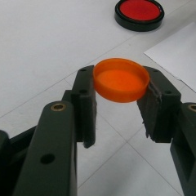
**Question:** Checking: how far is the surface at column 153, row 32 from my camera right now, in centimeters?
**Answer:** Roughly 23.7cm from the viewpoint.

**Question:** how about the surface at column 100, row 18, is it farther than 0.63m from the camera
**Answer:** No.

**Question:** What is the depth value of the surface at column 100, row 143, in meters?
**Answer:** Maybe 0.151m.

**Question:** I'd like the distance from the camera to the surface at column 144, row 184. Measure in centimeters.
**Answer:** Around 13.3cm.

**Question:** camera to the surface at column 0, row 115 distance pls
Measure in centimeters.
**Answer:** 16.5cm from the camera.

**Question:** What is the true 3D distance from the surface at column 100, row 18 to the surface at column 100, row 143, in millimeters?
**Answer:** Close to 182mm.

